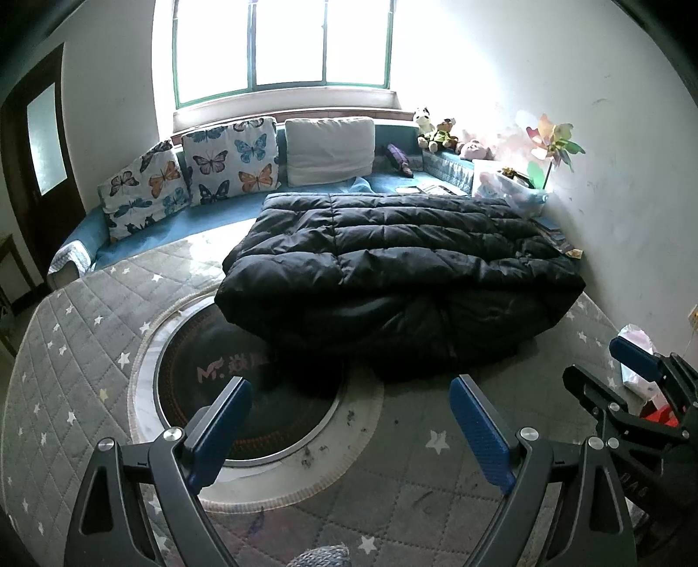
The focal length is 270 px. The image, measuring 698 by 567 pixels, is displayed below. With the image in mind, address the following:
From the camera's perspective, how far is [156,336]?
33.0cm

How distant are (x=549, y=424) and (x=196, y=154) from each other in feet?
6.697

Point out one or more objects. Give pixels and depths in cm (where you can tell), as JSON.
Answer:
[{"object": "round glass inset", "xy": [291, 407]}, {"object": "table", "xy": [79, 349]}, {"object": "black puffer coat", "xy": [393, 271], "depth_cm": 30.1}]

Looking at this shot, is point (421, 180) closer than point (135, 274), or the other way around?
point (135, 274)

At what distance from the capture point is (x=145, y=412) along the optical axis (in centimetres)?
24.0

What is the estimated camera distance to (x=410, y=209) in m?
0.390

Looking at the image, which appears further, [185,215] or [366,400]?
[185,215]

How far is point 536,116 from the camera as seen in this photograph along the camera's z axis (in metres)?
1.043

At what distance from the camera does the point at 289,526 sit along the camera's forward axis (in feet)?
0.590

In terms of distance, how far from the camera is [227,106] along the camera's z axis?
166.8 centimetres

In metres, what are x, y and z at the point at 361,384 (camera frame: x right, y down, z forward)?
(0.015, 0.100, 0.304)

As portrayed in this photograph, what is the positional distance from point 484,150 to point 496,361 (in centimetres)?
181.3

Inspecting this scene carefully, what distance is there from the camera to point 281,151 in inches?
63.85

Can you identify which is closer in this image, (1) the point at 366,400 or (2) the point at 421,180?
(1) the point at 366,400

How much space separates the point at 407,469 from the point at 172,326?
373mm

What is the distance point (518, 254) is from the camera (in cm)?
35.0

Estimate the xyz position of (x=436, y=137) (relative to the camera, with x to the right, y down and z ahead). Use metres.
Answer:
(0.701, -1.276, 1.772)

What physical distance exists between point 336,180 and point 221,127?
89.6 centimetres
